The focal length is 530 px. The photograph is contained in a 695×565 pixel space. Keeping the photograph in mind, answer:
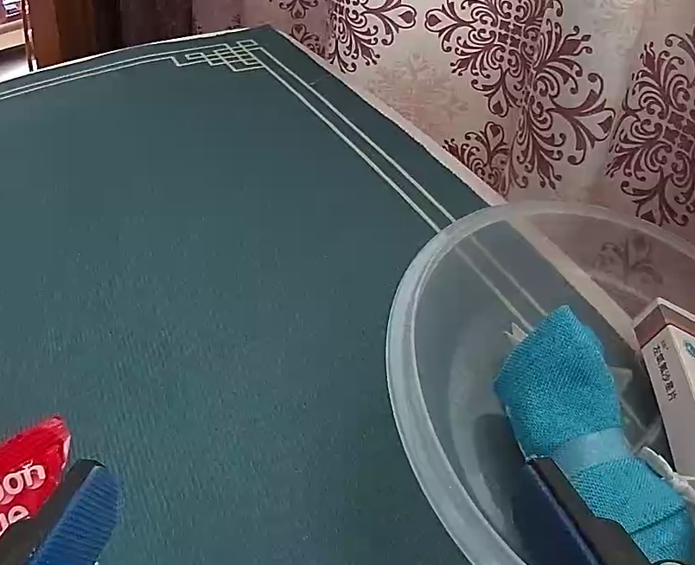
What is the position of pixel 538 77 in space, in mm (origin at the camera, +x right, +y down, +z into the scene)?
(106, -114, 266)

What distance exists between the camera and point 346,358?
0.217 meters

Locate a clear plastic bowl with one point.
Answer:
[427, 347]

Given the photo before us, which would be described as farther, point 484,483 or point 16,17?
point 16,17

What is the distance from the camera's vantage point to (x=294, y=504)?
169 mm

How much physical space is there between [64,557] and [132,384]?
0.404ft

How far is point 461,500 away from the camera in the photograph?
14.0 cm

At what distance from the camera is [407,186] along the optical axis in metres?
0.313

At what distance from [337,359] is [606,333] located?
0.137m

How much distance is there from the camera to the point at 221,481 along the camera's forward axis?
6.76 inches

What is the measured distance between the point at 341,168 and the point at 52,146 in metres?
0.196

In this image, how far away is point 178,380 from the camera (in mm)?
200

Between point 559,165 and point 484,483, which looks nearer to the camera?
point 484,483

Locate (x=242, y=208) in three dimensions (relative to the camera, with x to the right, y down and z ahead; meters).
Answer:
(-0.056, -0.040, 0.281)

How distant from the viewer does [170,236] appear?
260 millimetres

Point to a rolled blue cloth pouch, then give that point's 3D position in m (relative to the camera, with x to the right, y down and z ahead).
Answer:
(583, 416), at (0.080, 0.044, 0.164)

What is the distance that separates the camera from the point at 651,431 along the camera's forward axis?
20.1 centimetres

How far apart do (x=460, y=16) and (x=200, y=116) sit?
0.730ft

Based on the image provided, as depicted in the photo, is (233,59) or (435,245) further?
(233,59)
